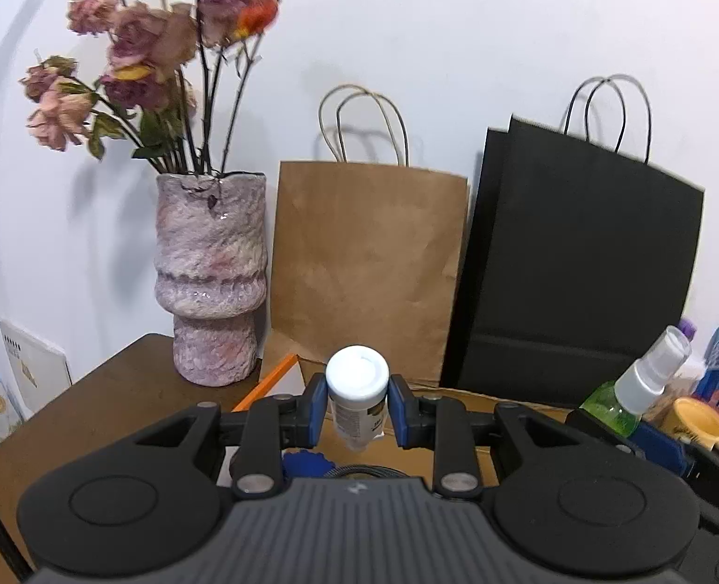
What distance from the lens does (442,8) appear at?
315mm

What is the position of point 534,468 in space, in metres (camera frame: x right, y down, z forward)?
(0.036, 0.037, 0.059)

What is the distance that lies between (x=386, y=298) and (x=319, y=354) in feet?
0.338

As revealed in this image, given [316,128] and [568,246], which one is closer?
[568,246]

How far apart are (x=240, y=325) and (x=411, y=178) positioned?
0.250 m

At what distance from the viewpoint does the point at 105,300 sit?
0.517 meters

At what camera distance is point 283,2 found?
1.104 ft

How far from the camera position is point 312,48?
1.169 ft

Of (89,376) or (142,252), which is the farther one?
(142,252)

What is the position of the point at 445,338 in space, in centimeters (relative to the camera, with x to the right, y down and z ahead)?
(9.1, 4.9, 35.8)

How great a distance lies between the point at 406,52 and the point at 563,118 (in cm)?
20.6

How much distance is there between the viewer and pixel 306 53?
0.359 meters

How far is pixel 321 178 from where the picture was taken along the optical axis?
36.0 centimetres

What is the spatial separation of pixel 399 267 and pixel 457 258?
0.062 metres

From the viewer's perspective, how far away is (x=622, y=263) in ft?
0.884

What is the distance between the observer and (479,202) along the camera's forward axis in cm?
33.8

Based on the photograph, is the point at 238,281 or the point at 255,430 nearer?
the point at 255,430

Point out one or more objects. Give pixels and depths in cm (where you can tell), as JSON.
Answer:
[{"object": "open cardboard box", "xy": [487, 403]}, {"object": "brown paper bag", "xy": [366, 274], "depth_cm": 35.8}, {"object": "white spray bottle", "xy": [357, 395], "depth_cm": 12.9}, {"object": "black paper bag", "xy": [580, 265], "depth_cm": 27.9}, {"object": "black cable", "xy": [356, 470]}, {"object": "pink vase", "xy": [211, 283], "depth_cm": 33.3}]
